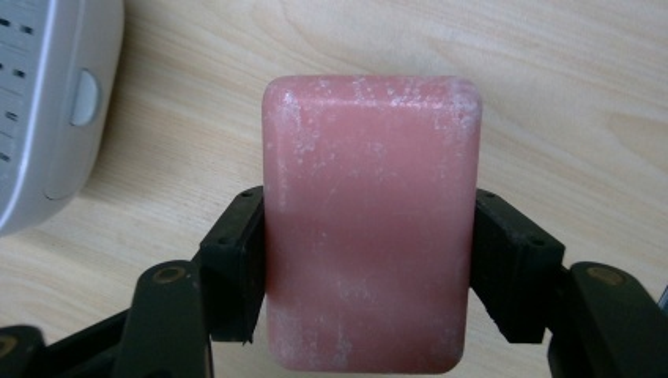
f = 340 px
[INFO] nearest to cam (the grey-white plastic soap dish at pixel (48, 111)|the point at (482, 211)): the point at (482, 211)
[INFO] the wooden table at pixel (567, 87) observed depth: 151 mm
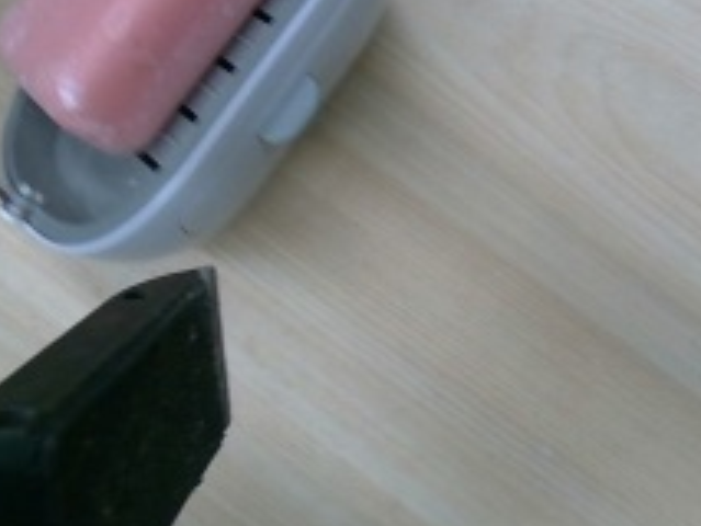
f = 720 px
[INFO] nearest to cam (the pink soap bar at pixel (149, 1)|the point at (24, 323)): the pink soap bar at pixel (149, 1)
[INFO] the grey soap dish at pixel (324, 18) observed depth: 192 mm
